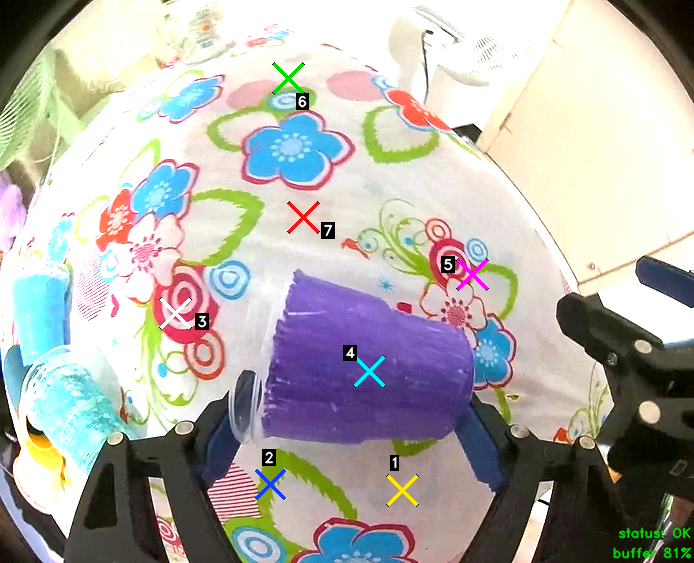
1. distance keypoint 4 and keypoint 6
27.2 centimeters
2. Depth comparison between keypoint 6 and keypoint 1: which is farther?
Keypoint 6
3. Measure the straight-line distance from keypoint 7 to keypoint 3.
10.2 centimeters
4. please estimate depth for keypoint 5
14.9 centimeters
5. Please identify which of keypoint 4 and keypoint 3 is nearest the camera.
Keypoint 4
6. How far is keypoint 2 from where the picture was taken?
12.3 centimeters
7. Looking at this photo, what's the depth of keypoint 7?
15.4 centimeters
